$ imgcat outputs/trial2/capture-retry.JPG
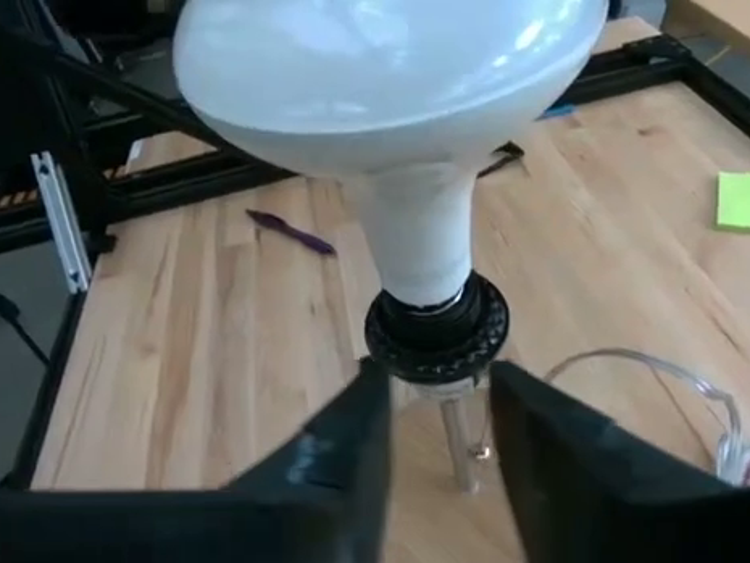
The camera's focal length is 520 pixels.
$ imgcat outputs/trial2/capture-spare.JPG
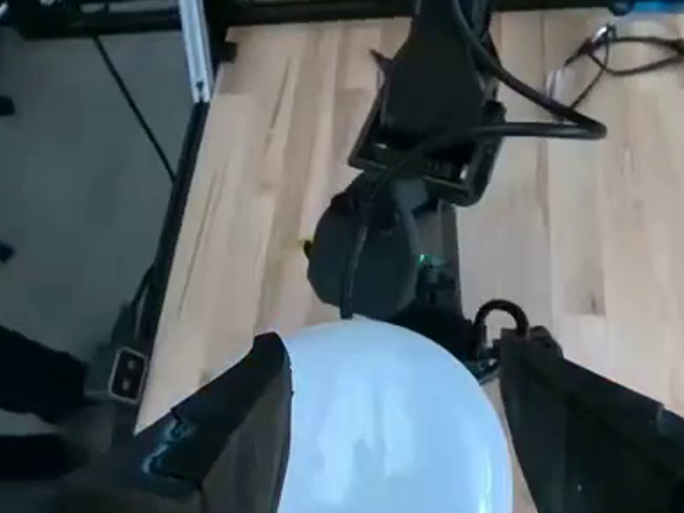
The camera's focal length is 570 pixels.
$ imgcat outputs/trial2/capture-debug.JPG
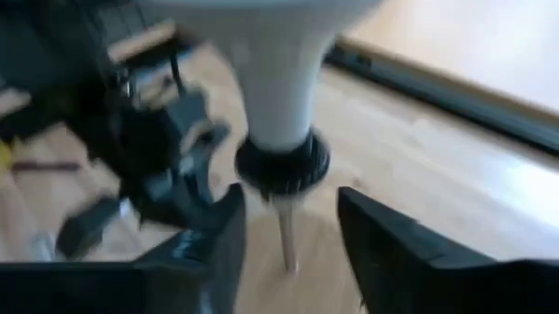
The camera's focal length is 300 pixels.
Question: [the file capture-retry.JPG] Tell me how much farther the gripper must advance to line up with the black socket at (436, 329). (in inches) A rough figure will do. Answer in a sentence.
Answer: It's 3 in.

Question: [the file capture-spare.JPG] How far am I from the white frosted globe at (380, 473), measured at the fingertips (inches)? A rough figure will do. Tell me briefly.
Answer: Around 3 in to the white frosted globe at (380, 473).

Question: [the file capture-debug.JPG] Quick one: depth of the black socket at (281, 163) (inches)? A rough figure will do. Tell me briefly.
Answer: Close to 6 in.

